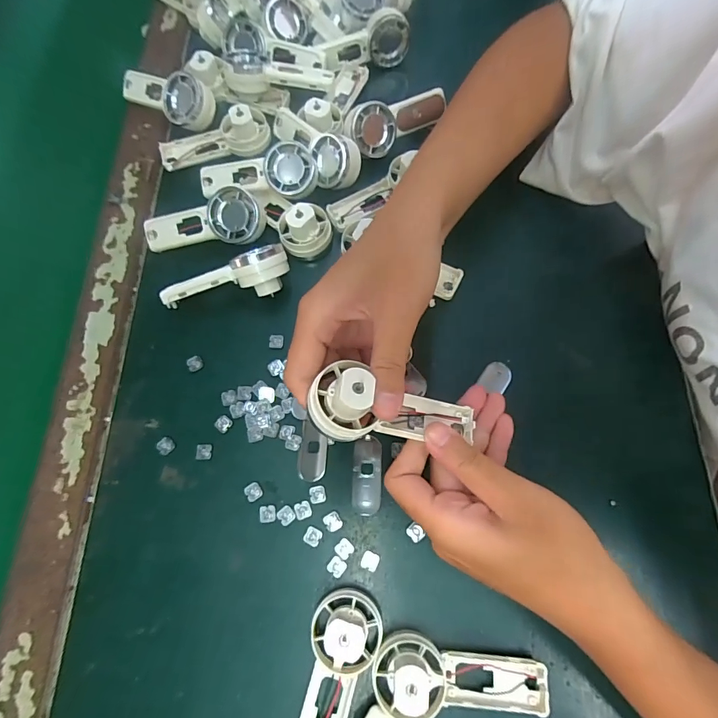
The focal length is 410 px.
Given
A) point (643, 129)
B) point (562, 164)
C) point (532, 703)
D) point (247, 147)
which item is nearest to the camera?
point (532, 703)

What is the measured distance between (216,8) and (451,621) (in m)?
0.523

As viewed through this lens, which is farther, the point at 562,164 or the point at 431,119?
the point at 431,119

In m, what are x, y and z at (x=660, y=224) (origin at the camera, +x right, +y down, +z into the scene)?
(0.205, -0.091, 0.281)

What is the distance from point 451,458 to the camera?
0.702 feet

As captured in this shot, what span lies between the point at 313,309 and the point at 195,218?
16.1cm

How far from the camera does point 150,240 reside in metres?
0.320

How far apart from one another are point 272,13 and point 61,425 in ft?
1.257

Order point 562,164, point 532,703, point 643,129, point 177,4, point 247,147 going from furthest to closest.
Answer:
point 177,4, point 247,147, point 562,164, point 643,129, point 532,703

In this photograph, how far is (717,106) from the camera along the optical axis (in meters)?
0.207

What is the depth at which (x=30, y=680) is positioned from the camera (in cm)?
24.1

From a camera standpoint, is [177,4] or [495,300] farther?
[177,4]

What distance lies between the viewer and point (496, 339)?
0.345 m

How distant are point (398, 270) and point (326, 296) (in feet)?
0.126

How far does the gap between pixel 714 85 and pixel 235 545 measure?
0.364 meters

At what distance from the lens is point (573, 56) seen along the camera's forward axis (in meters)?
0.278

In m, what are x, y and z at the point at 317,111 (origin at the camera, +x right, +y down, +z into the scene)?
(-0.034, -0.200, 0.334)

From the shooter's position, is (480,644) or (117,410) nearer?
(480,644)

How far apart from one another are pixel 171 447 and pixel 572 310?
0.315 metres

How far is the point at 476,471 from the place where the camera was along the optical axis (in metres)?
0.209

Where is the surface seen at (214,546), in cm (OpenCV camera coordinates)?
(-9.1, 11.7, 25.9)

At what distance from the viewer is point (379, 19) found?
0.355m

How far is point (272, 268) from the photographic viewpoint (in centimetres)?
28.7
